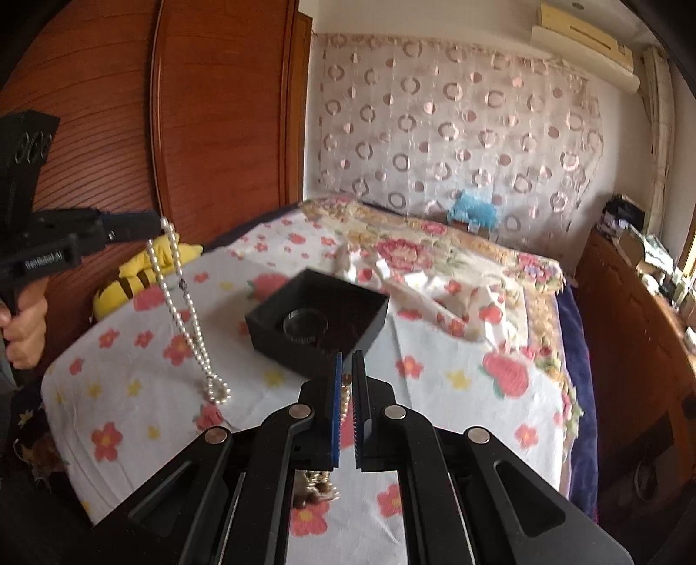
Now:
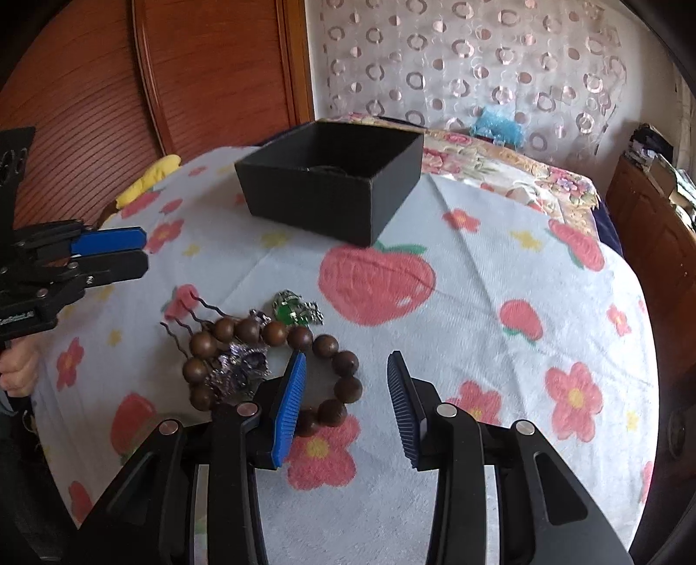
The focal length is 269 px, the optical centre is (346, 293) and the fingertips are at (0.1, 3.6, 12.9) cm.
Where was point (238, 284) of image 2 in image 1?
[250, 411]
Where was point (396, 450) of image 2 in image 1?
[350, 517]
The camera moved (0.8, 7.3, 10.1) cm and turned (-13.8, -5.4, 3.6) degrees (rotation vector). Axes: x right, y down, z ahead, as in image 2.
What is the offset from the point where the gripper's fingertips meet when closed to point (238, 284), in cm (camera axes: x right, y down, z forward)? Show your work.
In image 1: (250, 411)
Lens distortion: too large to triangulate
Depth by eye ≈ 18.2 cm
Right of the camera ≈ -7.8 cm
Down from the camera ≈ -0.6 cm
From the fingertips = (right, down, depth) − fingertips = (-7.8, -0.6, 18.2) − (0.1, 3.6, 12.9) = (-7.9, -4.2, 5.3) cm
Between the fingers? no
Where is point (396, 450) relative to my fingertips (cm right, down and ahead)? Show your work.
In image 1: (350, 517)
Lens distortion: too large to triangulate
Depth by eye ≈ 11.0 cm
Right of the camera ≈ 2.3 cm
Down from the camera ≈ 7.5 cm
From the fingertips = (right, down, depth) − fingertips = (2.3, 7.5, 11.0) − (0.1, 3.6, 12.9) = (2.2, 3.9, -1.9) cm
Between the fingers? no
